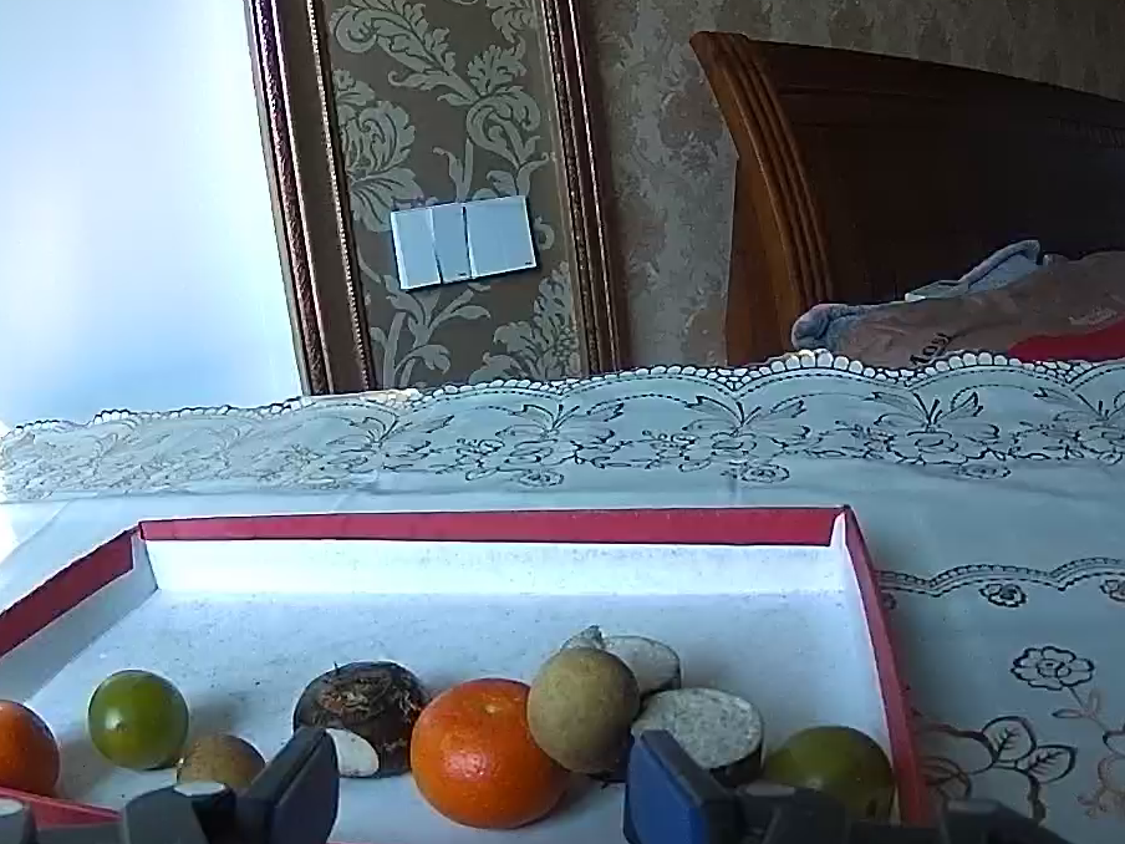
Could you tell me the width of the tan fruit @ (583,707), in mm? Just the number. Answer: 26
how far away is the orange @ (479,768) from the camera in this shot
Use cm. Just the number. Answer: 23.1
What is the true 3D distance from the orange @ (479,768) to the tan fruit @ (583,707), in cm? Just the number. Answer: 3.3
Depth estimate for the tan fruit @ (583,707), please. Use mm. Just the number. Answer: 218
